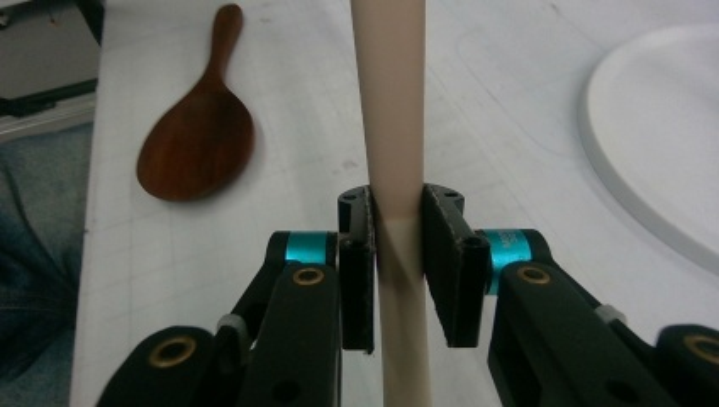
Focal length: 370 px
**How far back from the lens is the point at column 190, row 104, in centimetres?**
25.3

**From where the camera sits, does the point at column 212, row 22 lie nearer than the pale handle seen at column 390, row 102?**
Nope

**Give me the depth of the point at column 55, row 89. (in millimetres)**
1327

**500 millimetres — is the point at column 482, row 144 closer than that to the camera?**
Yep

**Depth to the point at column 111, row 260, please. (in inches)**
8.1

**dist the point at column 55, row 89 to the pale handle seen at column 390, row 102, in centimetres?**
171.4

